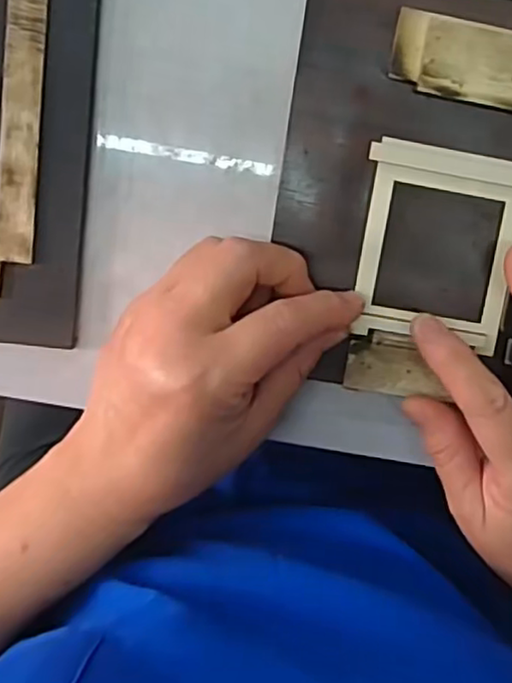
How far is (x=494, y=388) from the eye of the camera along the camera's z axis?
263 mm

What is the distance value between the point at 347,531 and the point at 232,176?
17.8 centimetres

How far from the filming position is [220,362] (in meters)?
0.256

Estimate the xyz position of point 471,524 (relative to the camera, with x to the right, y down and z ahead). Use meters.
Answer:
(0.099, 0.082, 0.290)

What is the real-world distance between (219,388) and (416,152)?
0.137m

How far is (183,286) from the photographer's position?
0.267m

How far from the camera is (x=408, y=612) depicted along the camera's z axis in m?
0.254

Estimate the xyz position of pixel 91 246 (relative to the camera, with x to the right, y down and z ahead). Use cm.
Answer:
(-7.3, -4.7, 32.1)

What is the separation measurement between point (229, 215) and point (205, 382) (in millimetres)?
90

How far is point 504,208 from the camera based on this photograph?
28.0 cm

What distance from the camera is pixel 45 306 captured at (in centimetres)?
32.6

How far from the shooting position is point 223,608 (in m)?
0.265

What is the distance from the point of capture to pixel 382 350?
0.985ft

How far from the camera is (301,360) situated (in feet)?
0.940

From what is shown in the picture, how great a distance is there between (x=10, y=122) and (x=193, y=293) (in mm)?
121

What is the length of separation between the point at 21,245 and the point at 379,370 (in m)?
0.173

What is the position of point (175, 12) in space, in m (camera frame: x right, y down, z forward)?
(-0.035, -0.150, 0.292)

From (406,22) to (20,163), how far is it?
0.183 m
